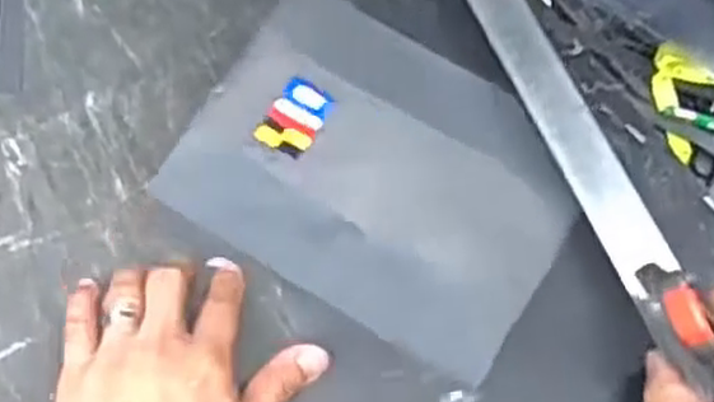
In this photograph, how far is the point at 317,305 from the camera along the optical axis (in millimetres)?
499

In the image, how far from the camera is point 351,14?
1.891 feet

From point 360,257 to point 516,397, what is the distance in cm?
11.7

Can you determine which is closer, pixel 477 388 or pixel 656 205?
pixel 477 388

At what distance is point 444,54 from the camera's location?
1.833 feet

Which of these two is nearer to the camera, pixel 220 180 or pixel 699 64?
pixel 220 180

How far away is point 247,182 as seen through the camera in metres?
0.521

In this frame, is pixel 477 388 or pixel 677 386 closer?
pixel 677 386

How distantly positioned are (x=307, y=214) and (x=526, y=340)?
0.473 feet

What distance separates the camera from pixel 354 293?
50.5 centimetres

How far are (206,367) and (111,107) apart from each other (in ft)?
0.669

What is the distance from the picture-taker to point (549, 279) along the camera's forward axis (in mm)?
498

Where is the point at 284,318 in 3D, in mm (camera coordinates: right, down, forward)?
(-41, 66, 494)

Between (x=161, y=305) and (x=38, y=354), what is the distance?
92 millimetres

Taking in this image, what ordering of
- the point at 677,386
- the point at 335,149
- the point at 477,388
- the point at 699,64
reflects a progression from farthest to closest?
1. the point at 699,64
2. the point at 335,149
3. the point at 477,388
4. the point at 677,386

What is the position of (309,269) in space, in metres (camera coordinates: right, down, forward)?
(-0.027, 0.039, 0.509)

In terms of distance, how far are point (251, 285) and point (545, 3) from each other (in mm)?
286

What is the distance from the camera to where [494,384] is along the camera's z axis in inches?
19.08

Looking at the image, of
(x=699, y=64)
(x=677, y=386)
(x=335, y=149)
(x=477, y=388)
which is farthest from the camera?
(x=699, y=64)

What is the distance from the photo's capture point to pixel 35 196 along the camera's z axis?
510 mm

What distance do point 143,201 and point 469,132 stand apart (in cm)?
19.9

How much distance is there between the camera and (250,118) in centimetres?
53.3

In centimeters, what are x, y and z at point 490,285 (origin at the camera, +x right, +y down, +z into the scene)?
(7.6, 4.8, 50.3)
